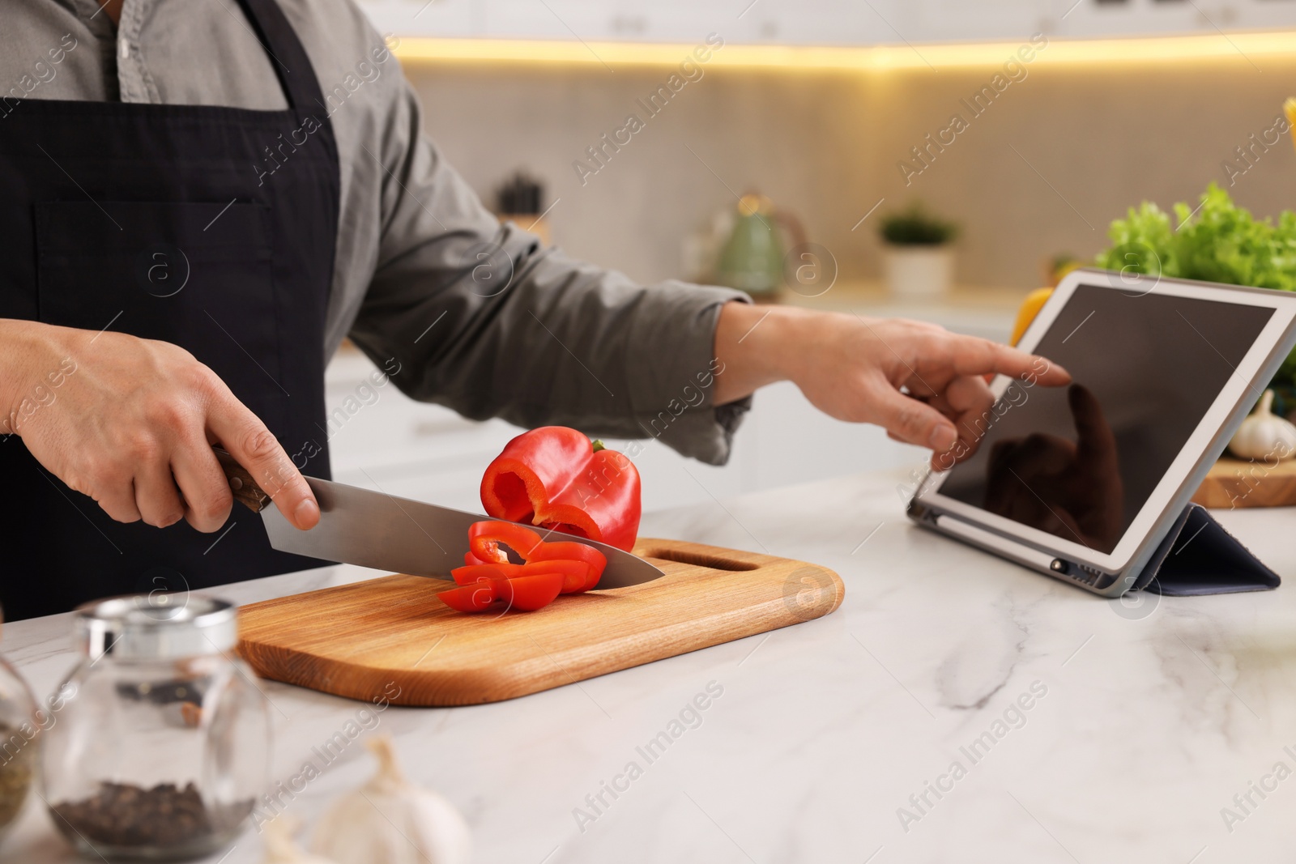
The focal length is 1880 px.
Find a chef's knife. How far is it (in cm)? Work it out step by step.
Position in the image: (395, 530)
Edges: (236, 499), (660, 572)
Span in the image = sqrt((660 - 236)^2 + (572 - 499)^2) = 430 px
Actual span ≈ 23.3 cm
Distance = focal length * actual span / span in the image = 1880 * 23.3 / 430 = 101.9 cm
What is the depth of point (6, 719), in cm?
72.7
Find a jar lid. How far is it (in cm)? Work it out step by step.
Position in the image: (155, 626)
Edges: (75, 628), (237, 624)
Span in the image = sqrt((237 - 75)^2 + (628 - 624)^2) = 162 px
Actual span ≈ 6.1 cm
Distance = focal length * actual span / span in the image = 1880 * 6.1 / 162 = 70.8 cm
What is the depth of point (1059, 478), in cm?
112.8
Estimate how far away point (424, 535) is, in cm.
101.8
